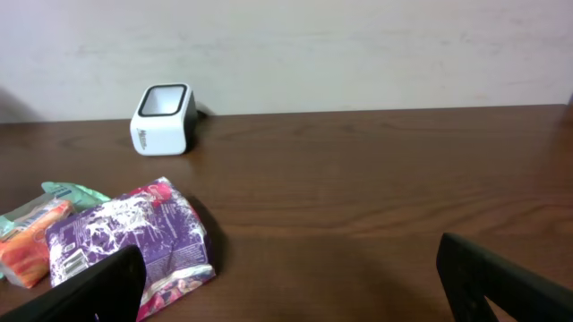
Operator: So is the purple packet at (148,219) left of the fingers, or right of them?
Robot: left
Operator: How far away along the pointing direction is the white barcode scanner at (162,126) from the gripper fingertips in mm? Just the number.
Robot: 351
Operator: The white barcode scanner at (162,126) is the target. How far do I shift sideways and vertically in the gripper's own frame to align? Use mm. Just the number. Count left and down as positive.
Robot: [188, 66]
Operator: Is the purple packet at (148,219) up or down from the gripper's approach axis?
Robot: down
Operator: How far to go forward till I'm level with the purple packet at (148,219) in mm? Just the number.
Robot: 138
